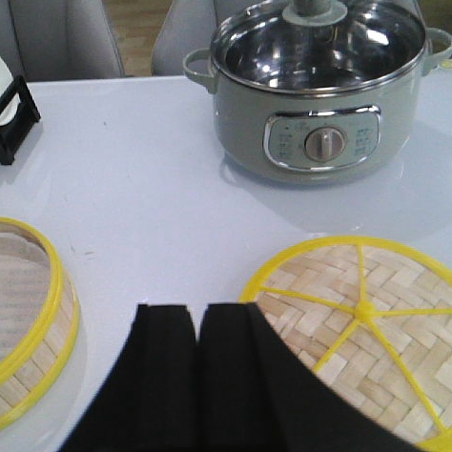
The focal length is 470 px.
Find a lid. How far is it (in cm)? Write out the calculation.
Pixel: (254, 47)
Edge pixels: (212, 44), (424, 44)
Size in the image = 424 - 212 = 212 px
True size: about 23.2 cm
Depth = focal length * true size / size in the image = 470 * 23.2 / 212 = 51.4 cm
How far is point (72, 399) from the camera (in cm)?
42.1
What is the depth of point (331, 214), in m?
0.54
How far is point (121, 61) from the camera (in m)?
0.84
